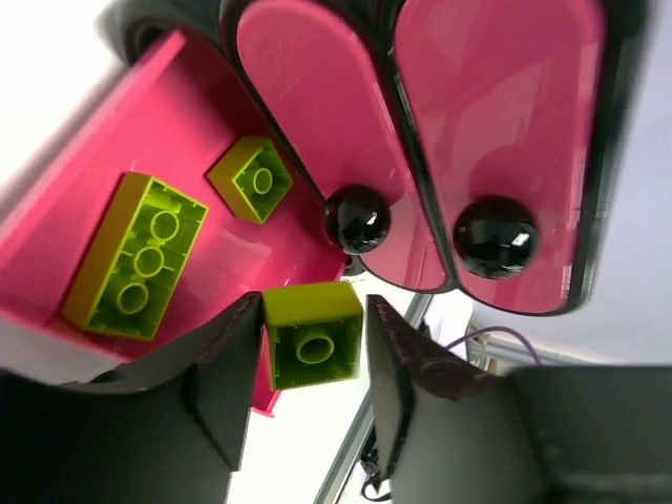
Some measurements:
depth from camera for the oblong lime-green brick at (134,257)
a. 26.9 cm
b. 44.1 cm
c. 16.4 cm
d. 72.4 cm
c
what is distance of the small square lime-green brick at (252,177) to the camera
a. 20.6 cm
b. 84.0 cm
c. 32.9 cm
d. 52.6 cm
a
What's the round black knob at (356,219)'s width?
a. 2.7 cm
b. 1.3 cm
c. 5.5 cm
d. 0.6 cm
a
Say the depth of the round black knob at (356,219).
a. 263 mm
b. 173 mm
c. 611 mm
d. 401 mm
b
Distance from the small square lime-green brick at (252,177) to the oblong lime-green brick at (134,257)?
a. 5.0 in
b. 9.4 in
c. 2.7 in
c
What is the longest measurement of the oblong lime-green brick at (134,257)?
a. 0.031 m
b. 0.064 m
b
